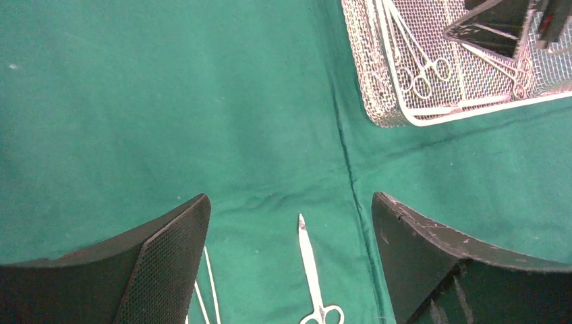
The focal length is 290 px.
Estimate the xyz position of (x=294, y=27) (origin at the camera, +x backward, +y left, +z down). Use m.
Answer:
(-0.322, -0.004, -0.149)

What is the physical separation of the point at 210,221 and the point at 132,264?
8.25 inches

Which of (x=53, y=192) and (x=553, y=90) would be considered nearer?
(x=53, y=192)

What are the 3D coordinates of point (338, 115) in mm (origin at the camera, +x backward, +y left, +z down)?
(-335, -54, -54)

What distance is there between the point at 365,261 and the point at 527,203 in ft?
0.97

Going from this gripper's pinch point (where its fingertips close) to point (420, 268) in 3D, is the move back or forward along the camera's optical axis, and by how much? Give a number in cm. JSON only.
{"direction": "back", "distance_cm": 5.6}

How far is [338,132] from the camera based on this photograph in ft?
1.10

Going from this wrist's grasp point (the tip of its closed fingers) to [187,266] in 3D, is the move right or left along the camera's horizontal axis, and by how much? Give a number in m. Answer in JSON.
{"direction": "left", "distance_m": 0.041}

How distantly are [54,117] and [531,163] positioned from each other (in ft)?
1.99

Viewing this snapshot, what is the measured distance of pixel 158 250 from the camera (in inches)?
3.55

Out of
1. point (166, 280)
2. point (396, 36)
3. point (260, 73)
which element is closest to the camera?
point (166, 280)

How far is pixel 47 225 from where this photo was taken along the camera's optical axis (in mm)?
235

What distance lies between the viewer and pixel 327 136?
1.077 ft

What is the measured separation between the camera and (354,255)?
13.06 inches

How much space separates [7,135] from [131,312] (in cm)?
24.8

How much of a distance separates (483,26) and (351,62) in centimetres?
13.4

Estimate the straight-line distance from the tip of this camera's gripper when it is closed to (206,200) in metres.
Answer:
0.04

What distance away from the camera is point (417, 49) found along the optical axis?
1.232ft

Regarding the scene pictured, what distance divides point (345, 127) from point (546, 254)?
39.5 centimetres

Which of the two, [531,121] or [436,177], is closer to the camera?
[436,177]

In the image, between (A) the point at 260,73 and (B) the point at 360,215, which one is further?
(B) the point at 360,215

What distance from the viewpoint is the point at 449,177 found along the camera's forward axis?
387 mm

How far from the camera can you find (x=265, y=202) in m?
0.30

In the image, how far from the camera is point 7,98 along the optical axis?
0.23 m

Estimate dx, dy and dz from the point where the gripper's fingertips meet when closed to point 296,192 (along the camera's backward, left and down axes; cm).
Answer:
(-16.3, -0.6, 1.3)

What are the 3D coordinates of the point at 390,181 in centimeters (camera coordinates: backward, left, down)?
(-35.3, -12.0, 2.3)

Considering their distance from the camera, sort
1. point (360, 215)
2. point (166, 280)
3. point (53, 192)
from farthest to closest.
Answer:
point (360, 215) > point (53, 192) > point (166, 280)
